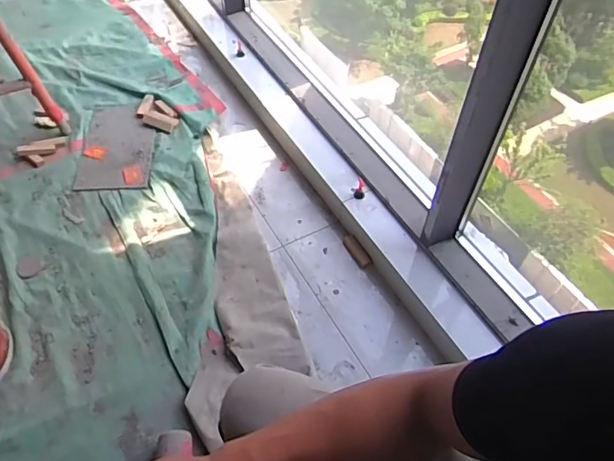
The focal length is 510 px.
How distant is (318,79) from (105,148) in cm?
76.3

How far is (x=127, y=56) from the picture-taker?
1.997 metres

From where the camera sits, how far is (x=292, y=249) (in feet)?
4.836

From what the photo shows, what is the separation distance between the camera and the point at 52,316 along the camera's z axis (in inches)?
51.63

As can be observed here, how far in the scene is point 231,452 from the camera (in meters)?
0.572

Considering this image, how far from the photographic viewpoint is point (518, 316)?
1.248 metres

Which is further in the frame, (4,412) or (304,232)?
(304,232)

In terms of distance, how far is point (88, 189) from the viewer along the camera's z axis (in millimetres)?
1587

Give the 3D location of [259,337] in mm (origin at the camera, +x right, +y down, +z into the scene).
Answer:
(-121, 271, 1289)

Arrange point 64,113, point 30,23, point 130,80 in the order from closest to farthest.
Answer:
point 64,113 < point 130,80 < point 30,23

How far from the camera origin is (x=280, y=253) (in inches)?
57.27

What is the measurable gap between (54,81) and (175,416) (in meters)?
1.362

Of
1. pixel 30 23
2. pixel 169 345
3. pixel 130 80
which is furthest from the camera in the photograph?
pixel 30 23

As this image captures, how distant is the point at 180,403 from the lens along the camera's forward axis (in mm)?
1180

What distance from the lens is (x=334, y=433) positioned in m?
0.564

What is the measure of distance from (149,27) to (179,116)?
604mm

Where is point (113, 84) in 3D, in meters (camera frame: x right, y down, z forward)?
(-0.715, -0.540, 1.883)

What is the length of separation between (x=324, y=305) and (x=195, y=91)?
3.296ft

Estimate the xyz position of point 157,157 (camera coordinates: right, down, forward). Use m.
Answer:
(-0.492, -0.241, 1.670)

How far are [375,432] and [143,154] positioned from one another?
1.362m

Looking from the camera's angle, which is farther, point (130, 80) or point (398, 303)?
point (130, 80)

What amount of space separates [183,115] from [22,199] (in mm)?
588

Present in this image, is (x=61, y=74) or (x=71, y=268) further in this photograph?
(x=61, y=74)
